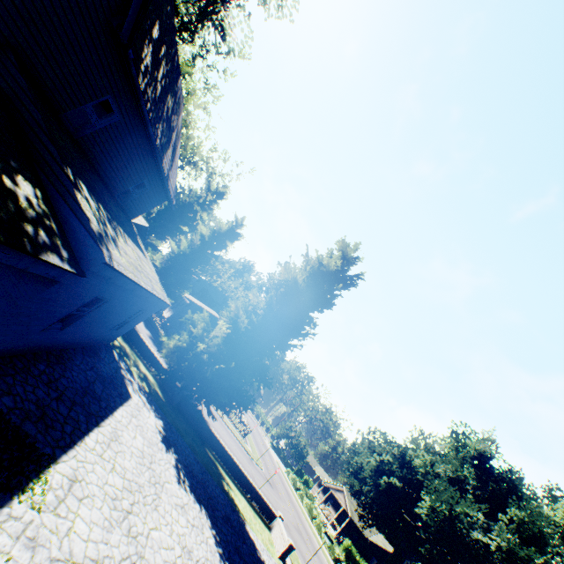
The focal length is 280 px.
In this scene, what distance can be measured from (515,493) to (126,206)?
44990mm

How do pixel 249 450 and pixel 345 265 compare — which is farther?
pixel 249 450

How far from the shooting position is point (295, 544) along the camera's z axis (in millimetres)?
21125

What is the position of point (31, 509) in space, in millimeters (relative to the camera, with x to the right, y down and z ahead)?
(-4473, 4064, 5031)

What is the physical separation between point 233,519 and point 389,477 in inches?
1005

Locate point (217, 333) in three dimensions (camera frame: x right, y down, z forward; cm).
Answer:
(-383, 305, 1669)

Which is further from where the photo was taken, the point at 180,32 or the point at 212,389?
the point at 180,32

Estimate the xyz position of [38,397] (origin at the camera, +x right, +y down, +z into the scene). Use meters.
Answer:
(-6.14, 2.92, 7.11)

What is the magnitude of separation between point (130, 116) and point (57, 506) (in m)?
11.0

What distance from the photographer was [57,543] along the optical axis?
5.05m

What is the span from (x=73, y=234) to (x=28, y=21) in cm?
468

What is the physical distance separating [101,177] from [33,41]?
5407 millimetres

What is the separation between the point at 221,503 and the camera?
13.4 m

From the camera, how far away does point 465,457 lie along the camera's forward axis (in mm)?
32031

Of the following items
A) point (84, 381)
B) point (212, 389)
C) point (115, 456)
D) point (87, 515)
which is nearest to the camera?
point (87, 515)

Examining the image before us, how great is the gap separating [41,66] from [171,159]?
8.11 meters

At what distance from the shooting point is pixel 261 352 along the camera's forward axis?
17609 millimetres

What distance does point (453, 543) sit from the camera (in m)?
26.6

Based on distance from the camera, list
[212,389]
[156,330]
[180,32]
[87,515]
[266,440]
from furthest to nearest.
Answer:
1. [266,440]
2. [156,330]
3. [180,32]
4. [212,389]
5. [87,515]

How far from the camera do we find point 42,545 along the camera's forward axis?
4.80 metres

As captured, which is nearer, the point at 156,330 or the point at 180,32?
the point at 180,32

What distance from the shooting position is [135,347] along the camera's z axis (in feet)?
58.1

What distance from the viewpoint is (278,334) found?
16797mm
